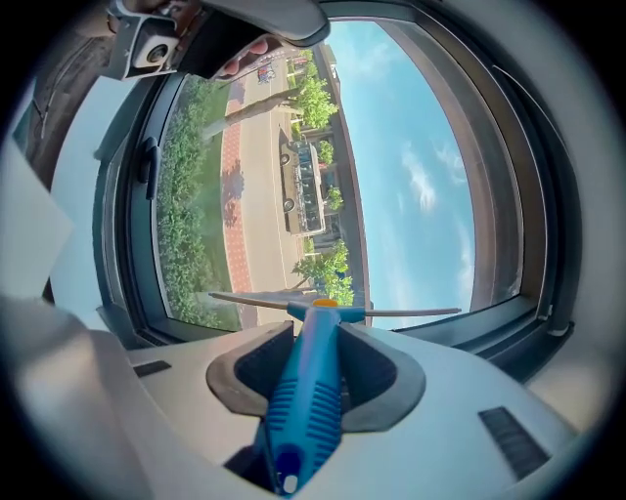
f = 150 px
the spot at pixel 263,339 observed depth (centimetres):
7.1
the spot at pixel 417,356 camera depth (centimetres):
4.9
the spot at pixel 260,339 range from camera (centimetres):
7.0
